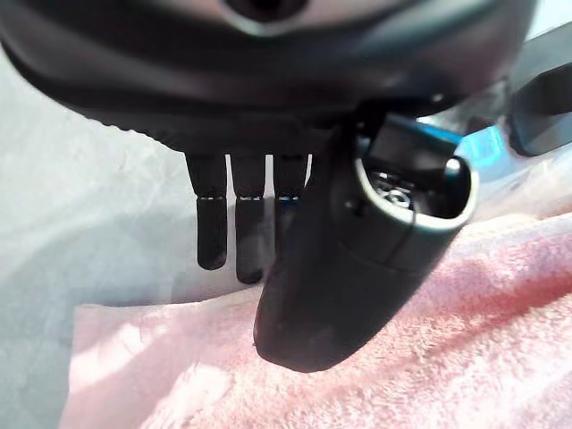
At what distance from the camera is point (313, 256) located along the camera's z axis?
2.45 inches

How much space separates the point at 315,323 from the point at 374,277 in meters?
0.02

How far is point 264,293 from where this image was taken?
86 mm

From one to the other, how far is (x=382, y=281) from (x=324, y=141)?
0.128 feet

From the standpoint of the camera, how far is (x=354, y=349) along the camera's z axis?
0.07 m

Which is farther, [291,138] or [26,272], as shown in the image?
[26,272]

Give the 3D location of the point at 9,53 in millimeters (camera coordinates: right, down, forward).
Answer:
(-52, -32, 48)

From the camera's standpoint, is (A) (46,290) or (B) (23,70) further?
(A) (46,290)

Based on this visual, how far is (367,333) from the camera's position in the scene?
0.230 feet

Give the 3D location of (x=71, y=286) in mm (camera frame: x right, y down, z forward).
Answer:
(-179, 51, 224)

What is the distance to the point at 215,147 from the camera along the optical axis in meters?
0.08

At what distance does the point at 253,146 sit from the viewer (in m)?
0.08

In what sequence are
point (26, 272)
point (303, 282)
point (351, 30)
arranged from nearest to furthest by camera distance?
point (351, 30), point (303, 282), point (26, 272)

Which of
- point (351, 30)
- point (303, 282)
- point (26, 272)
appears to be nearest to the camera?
point (351, 30)

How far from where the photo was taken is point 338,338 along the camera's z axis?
71 mm

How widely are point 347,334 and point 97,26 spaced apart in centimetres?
7.9

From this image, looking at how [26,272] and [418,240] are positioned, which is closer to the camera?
[418,240]

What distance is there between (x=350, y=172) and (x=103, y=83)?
4.9 cm

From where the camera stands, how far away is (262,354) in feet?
0.30

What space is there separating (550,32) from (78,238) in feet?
1.19

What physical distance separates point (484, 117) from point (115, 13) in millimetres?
66

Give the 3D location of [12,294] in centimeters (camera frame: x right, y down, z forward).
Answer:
(-24.2, 6.1, 23.3)

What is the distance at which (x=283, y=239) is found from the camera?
0.07 meters
